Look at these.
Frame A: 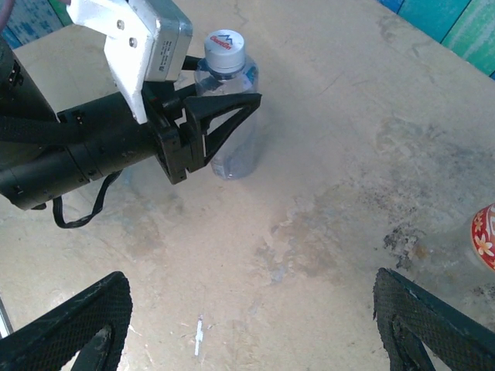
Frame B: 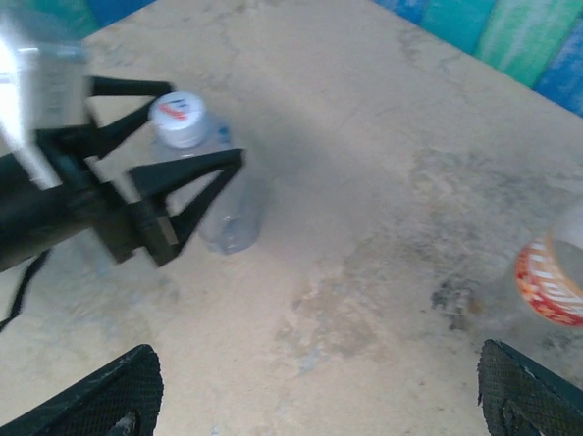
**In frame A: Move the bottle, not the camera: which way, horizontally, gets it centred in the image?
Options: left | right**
left

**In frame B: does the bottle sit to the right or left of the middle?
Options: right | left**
right

